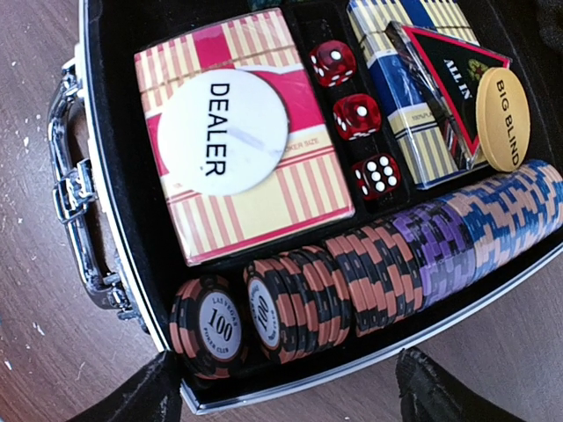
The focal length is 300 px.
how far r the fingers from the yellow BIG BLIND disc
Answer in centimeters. About 13.3 centimeters.
